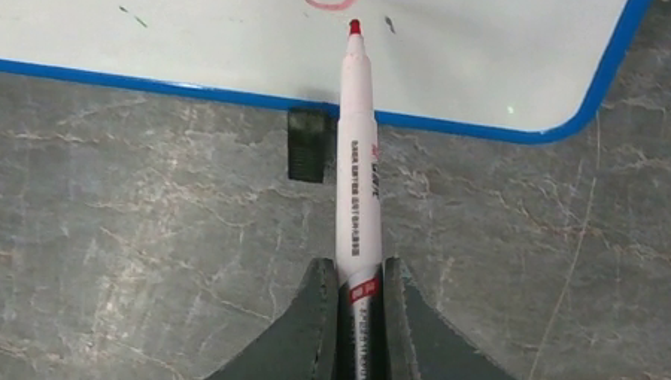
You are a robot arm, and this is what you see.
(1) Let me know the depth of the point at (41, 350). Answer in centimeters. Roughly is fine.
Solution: 26cm
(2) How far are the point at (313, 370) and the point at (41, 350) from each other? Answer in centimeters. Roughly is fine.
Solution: 22cm
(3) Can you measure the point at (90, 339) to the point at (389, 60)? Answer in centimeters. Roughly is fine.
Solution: 16cm
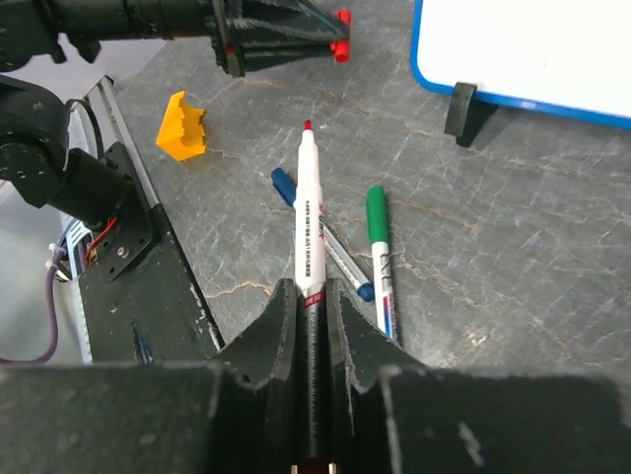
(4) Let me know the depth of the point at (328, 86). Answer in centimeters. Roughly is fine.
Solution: 37cm
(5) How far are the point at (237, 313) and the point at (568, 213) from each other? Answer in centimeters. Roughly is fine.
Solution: 22cm
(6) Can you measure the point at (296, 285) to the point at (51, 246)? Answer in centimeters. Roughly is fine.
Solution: 46cm
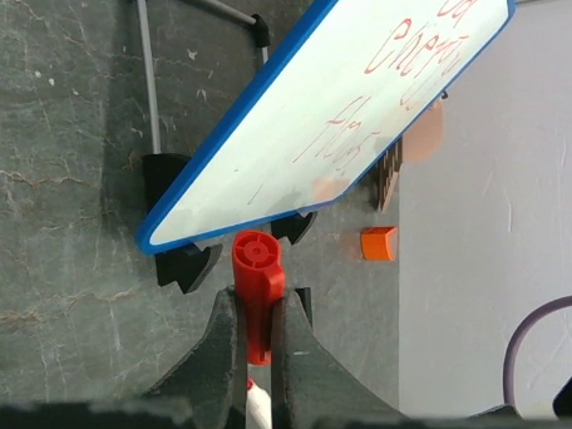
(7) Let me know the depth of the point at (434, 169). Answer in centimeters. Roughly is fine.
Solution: 91cm
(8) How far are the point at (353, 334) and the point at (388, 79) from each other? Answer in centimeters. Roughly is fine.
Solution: 37cm
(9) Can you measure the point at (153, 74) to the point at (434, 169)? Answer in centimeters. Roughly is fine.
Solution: 69cm
